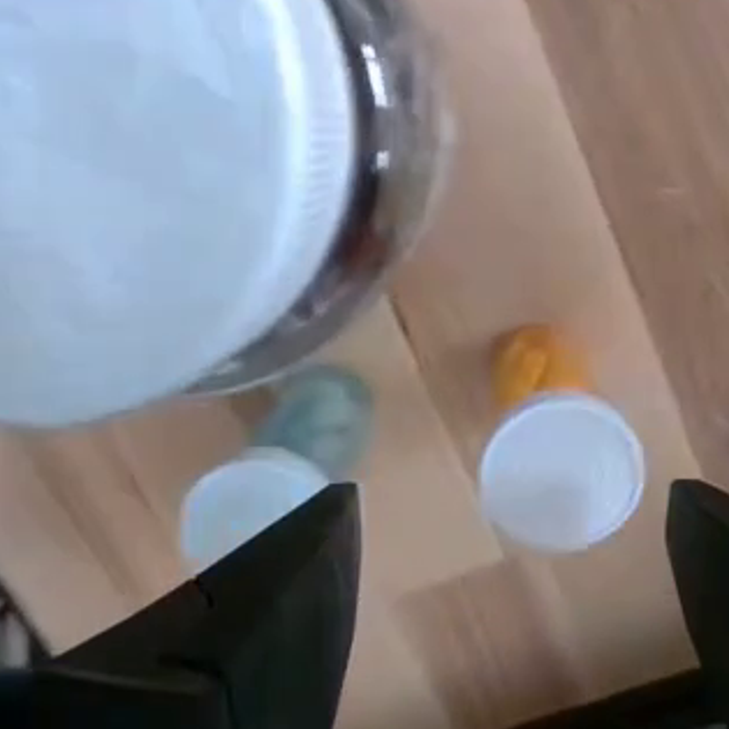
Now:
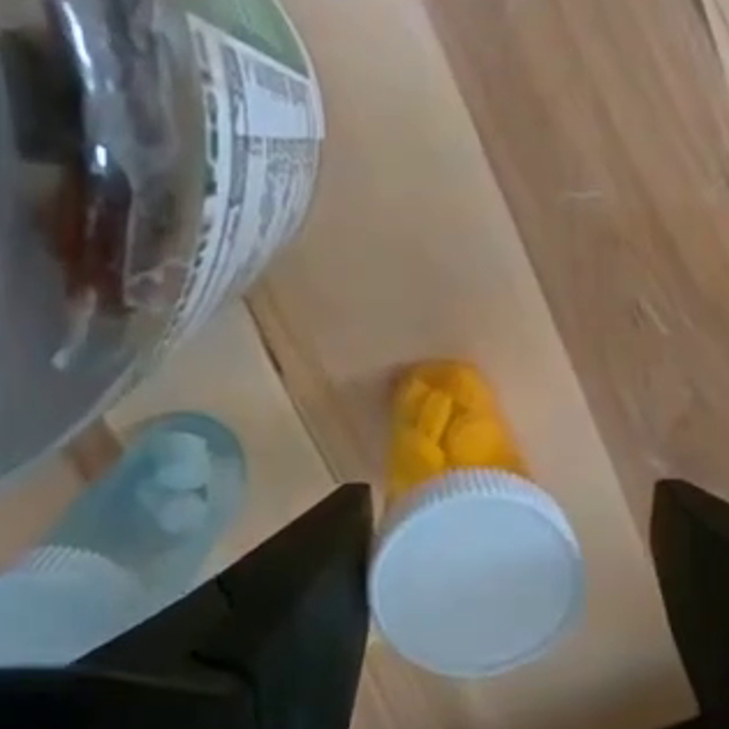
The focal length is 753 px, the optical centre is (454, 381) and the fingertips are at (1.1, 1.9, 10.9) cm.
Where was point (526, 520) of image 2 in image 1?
[602, 426]
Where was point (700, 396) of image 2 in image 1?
out of view
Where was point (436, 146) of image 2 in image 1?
[543, 152]
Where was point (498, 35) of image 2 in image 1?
[597, 60]
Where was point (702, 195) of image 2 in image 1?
out of view
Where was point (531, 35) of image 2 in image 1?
[624, 60]
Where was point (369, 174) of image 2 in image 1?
[488, 174]
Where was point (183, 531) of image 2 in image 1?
[335, 458]
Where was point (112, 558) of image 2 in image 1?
[307, 460]
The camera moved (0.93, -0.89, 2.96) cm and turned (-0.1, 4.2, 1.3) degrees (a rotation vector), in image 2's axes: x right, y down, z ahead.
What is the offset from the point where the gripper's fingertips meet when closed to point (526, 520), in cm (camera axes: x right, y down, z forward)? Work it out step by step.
Match in image 1: (602, 426)
Lens distortion: small
Corrected for the turn = (602, 426) rotated by (0.1, -4.2, -1.3) degrees = (546, 421)
Parallax in y = 421 - 520 = -99 px
Pixels from centre = 421 - 381 = 40 px
Depth = (focal length * move down - pixels from centre * move ahead) / parallax = (753 * (-0.89) - 40 * 2.96) / (-99) = (-670.17 - 118.4) / (-99) = -788.57 / (-99) = 8.0 cm
Right of the camera = (x - centre x) * depth / focal length = (526 - 454) * 8.0 / 753 = 0.8 cm
Down from the camera = (y - centre y) * depth / focal length = (520 - 381) * 8.0 / 753 = 1.5 cm
From the fingertips = (right, down, depth) - fingertips = (0.8, 1.5, 8.0) - (1.1, 1.9, 10.9) = (-0.3, -0.4, -2.9) cm
Would closing now pinch that exact spot? maybe
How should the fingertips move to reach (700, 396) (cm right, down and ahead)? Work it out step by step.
Match in image 1: out of view, so can't triangulate
Estimated depth ≈ 14.6 cm
Right of the camera = (x - centre x) * depth / focal length = (700 - 454) * 14.6 / 753 = 4.8 cm
Down from the camera = (y - centre y) * depth / focal length = (396 - 381) * 14.6 / 753 = 0.3 cm
From the fingertips = (right, down, depth) - fingertips = (4.8, 0.3, 14.6) - (1.1, 1.9, 10.9) = (3.7, -1.6, 3.7) cm
Would closing now pinch that exact spot? no
